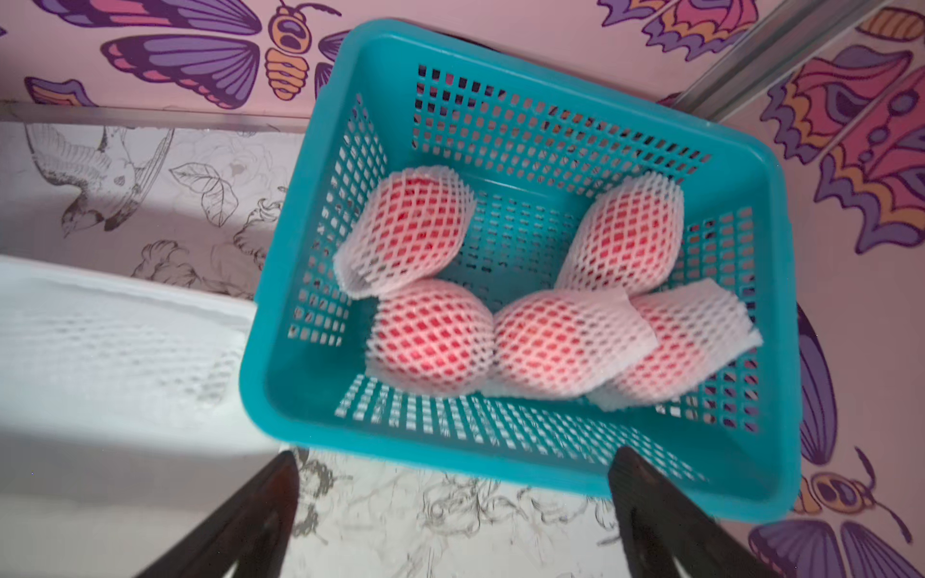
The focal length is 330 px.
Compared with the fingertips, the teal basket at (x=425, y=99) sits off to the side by 2.6 cm left.
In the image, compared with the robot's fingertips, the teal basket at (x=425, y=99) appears higher.
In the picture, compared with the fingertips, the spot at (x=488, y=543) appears lower.
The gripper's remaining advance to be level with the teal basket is 23.3 cm.
